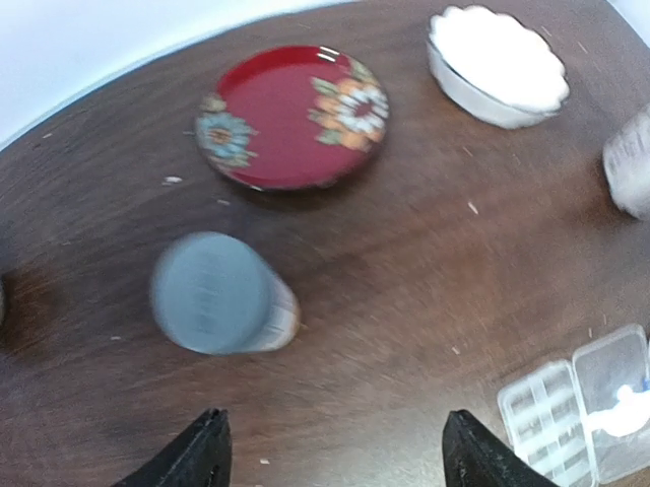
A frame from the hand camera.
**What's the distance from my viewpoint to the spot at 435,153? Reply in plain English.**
The distance between the lens and the spot at 435,153 is 27.3 cm.

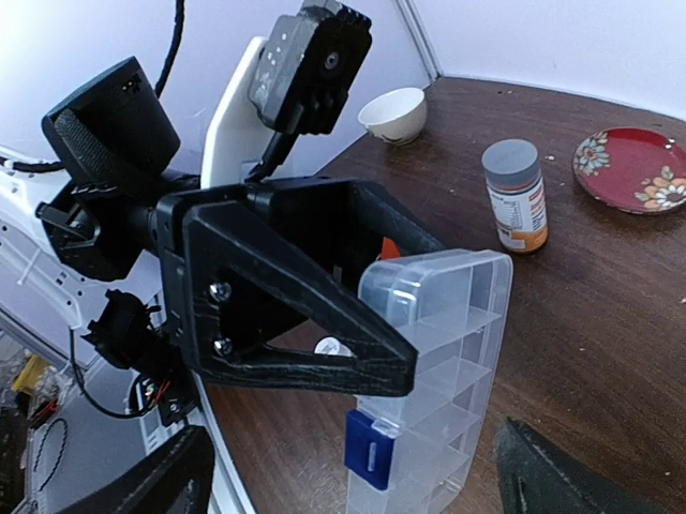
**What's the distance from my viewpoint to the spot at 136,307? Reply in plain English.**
The distance between the lens and the spot at 136,307 is 41.1 cm.

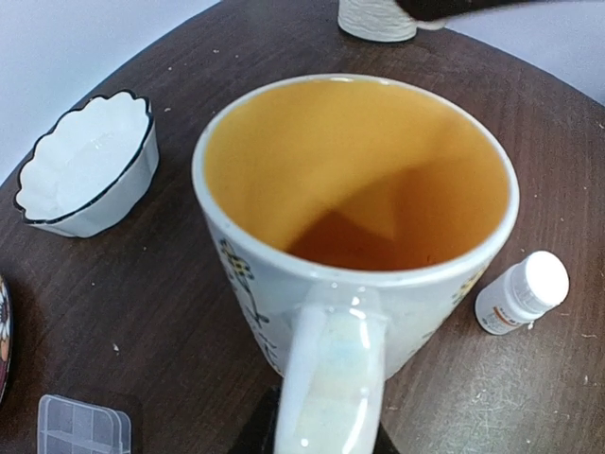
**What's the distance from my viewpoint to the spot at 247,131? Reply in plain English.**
The distance between the lens and the spot at 247,131 is 10.1 cm.

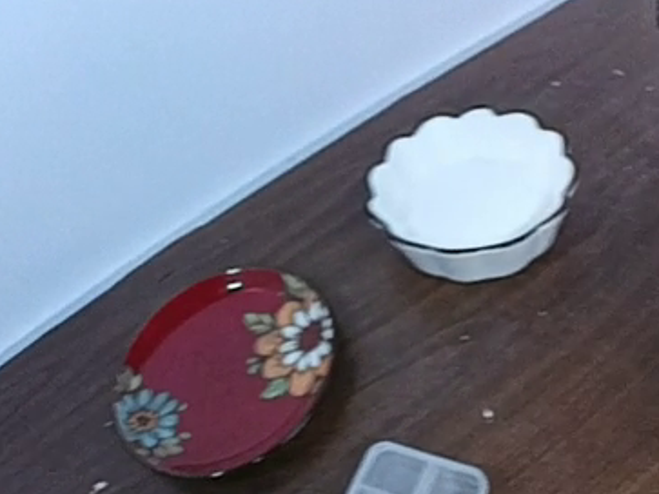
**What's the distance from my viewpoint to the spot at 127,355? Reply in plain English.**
The distance between the lens and the spot at 127,355 is 40.8 cm.

